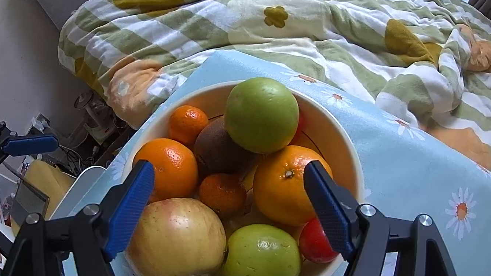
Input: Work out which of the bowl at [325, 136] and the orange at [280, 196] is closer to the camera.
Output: the orange
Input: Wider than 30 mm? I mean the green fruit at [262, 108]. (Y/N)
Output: Y
